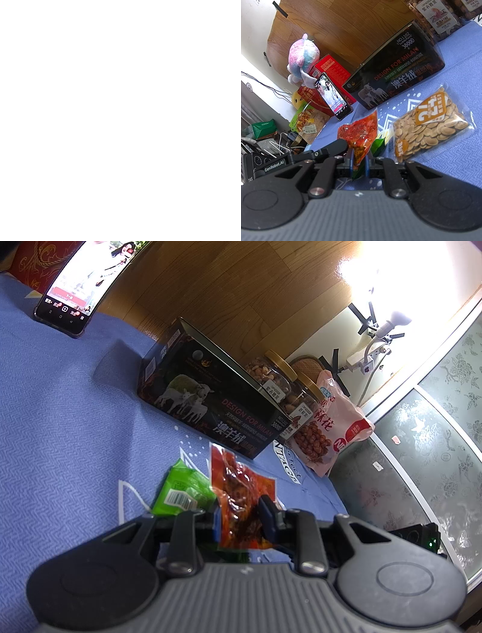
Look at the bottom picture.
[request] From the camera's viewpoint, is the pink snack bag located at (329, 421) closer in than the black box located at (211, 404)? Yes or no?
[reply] no
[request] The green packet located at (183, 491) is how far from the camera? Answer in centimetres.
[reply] 14.7 centimetres.
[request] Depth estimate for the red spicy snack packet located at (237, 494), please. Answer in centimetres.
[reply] Somewhere near 15.8 centimetres.
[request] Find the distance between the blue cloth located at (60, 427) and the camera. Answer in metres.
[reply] Depth: 0.108 metres.
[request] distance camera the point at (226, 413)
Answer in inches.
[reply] The camera is 10.5 inches from the point at (226, 413).
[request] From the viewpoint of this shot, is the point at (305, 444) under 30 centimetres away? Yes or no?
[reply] no
